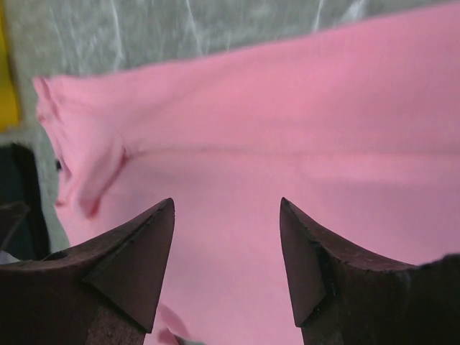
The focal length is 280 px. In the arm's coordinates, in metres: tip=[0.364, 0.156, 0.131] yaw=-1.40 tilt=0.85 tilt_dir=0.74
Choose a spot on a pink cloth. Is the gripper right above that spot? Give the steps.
Pink cloth: pixel (338, 121)
Where the gripper would land: (302, 171)
Gap right in the image ≈ 0.028 m
Gap up in the image ≈ 0.043 m
Image right, in the arm's axes = (cos(yaw), sin(yaw)) = (cos(-1.40), sin(-1.40)) = (0.170, -0.985)
Image up, in the arm's axes = (-sin(yaw), cos(yaw)) = (0.985, 0.170)
Move = gap right · image right + gap up · image up = 0.028 · (0.170, -0.985) + 0.043 · (0.985, 0.170) = (0.047, -0.020) m
Goal = tip + move = (0.364, 0.156) + (0.047, -0.020) = (0.411, 0.136) m
Length of the move = √(0.047² + (-0.020)²) = 0.051 m
Lined up (within 0.02 m)? 0.051 ≥ 0.02, so no
